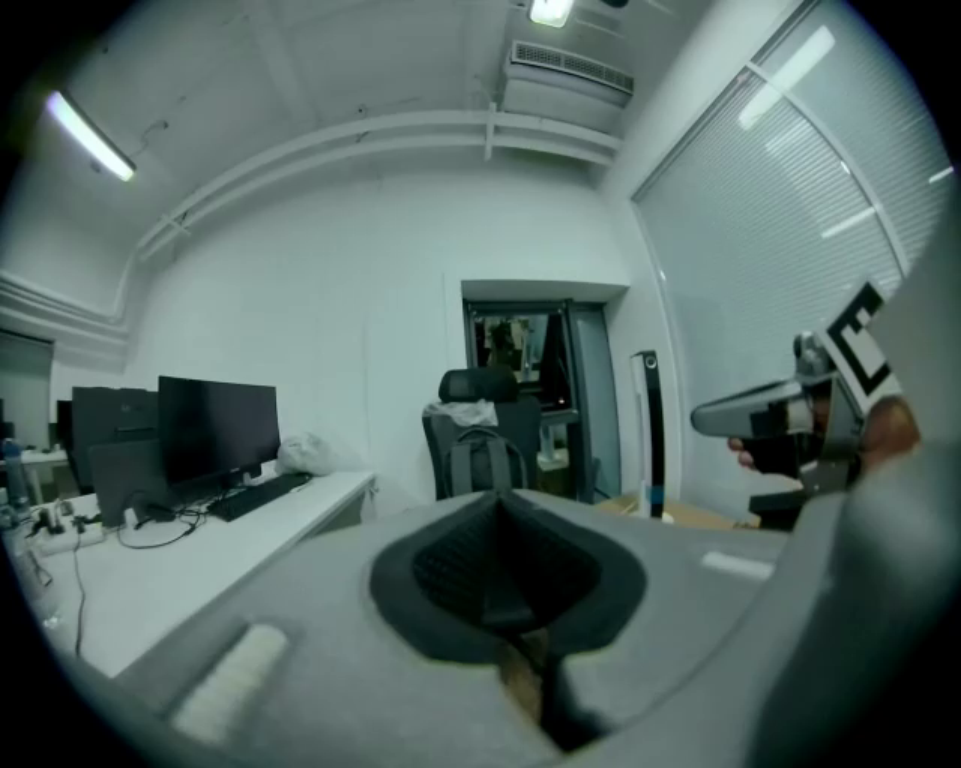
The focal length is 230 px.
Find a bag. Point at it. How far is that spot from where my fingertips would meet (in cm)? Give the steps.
Where the fingertips would meet: at (503, 485), depth ~ 11.0 cm
Bag: at (482, 459), depth ~ 75.4 cm
Forward = object depth - fingertip depth = 75.4 - 11.0 = 64.4 cm
Right of the fingertips ~ -2.5 cm
Down from the fingertips ~ 21.5 cm
Total distance = sqrt(forward**2 + right**2 + down**2) = sqrt(64.4**2 + (-2.5)**2 + 21.5**2) = 67.9 cm
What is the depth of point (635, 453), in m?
1.476
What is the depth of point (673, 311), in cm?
110.8
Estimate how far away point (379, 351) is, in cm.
117.8
